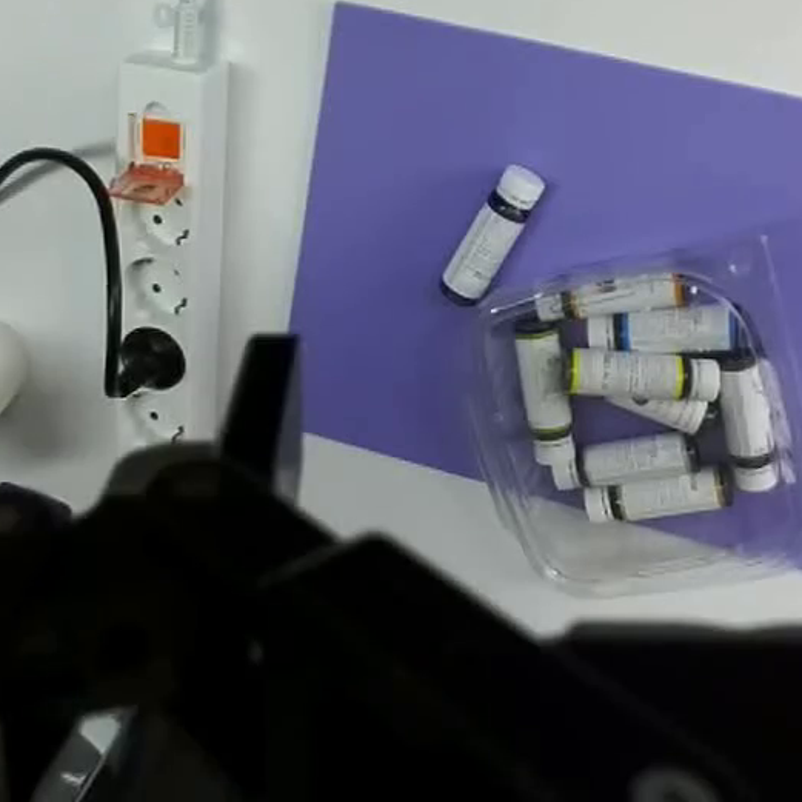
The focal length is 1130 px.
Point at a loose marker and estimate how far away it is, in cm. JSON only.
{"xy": [493, 236], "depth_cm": 59.5}
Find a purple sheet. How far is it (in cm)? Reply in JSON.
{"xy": [393, 110], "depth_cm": 60.6}
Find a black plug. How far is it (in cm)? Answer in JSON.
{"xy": [153, 359], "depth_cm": 64.6}
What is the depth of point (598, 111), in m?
0.581
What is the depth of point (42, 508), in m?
0.110
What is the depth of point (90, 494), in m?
0.751
